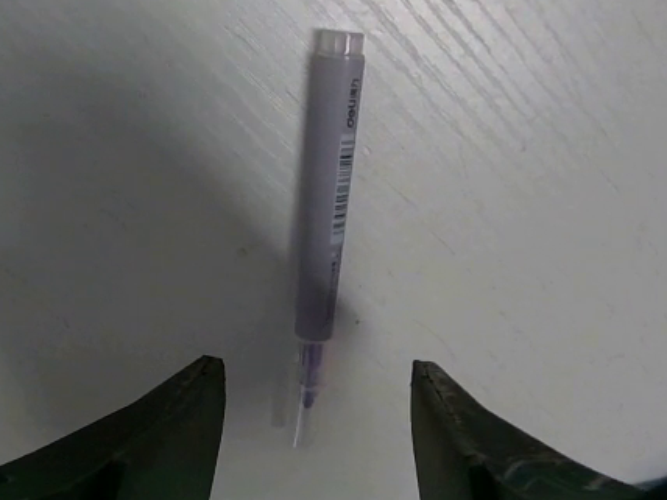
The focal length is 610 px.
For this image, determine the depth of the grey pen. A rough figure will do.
14 centimeters

